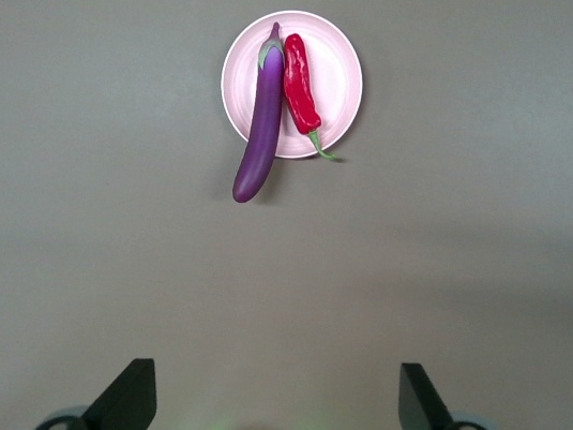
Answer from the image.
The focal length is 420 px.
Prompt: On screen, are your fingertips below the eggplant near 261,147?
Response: Yes.

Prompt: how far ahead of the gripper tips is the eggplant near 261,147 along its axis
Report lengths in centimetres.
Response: Approximately 40.3 cm.

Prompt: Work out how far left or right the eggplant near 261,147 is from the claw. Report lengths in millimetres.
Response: 47 mm to the left.

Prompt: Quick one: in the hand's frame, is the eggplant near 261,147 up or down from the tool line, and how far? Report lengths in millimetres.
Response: 137 mm up.

